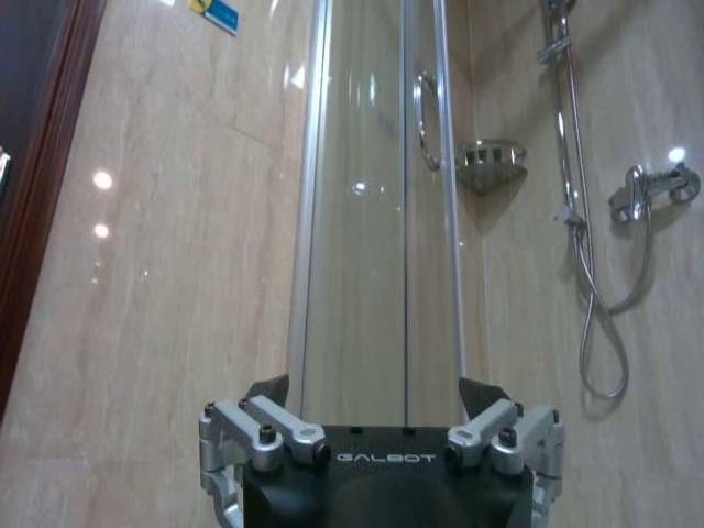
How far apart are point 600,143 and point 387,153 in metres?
0.885

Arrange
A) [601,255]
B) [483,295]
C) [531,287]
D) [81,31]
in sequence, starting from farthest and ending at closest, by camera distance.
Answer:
[483,295] → [531,287] → [601,255] → [81,31]

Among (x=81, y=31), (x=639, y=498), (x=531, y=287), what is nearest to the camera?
(x=81, y=31)

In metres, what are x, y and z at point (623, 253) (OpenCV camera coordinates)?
(0.816, -0.027, 1.090)

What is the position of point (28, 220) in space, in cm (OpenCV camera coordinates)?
(-57.0, -5.8, 61.6)

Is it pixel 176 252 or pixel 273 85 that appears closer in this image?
pixel 176 252

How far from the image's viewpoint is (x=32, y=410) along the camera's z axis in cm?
58.9

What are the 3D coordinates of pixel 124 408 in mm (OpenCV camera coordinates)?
(-431, 200, 659)

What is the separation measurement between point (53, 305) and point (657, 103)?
1586 mm

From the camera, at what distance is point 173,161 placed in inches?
31.24

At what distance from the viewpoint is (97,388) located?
2.106 ft

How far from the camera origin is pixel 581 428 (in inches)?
42.20

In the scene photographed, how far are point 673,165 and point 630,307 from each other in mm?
319

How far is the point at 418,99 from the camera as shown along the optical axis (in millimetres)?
683

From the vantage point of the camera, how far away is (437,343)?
1.887 ft

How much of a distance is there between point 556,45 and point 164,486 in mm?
1567

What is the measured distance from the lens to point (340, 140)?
969 millimetres

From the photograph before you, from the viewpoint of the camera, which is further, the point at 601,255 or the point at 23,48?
the point at 601,255

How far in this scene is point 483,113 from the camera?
160.5cm

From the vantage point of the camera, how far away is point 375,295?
27.48 inches

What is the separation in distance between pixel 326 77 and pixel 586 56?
3.110ft

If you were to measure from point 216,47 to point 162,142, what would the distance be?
25.4 cm

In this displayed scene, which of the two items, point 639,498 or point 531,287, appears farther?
point 531,287
